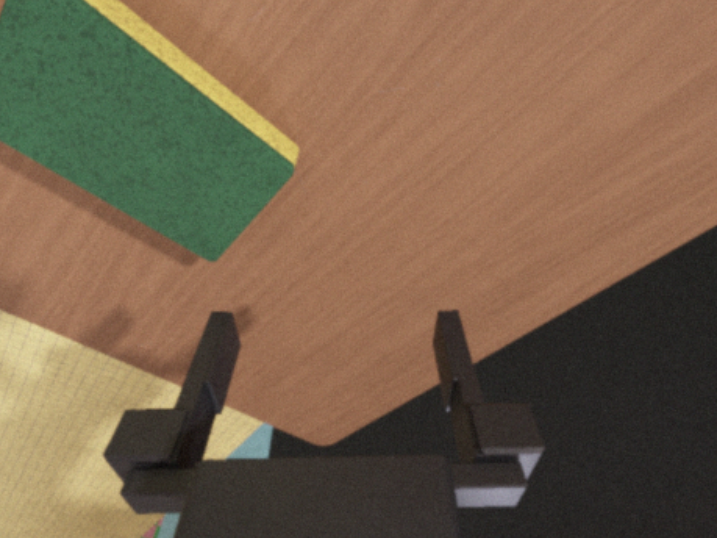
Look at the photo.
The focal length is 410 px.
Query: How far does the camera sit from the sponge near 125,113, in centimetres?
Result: Around 16.6 centimetres.
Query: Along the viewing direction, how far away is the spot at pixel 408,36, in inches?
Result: Estimated at 6.8 inches.
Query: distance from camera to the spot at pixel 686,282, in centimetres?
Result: 45.2 centimetres, roughly.
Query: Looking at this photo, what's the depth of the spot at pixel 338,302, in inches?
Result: Its depth is about 10.6 inches.
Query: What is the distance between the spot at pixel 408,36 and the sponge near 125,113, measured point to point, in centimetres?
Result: It comes to 11.9 centimetres.
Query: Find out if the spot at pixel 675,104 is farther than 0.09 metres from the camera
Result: Yes.
